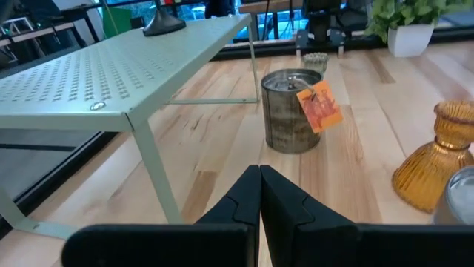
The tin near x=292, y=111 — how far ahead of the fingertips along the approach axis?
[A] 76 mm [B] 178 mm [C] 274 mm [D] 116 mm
[B]
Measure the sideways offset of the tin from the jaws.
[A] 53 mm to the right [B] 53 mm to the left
[A]
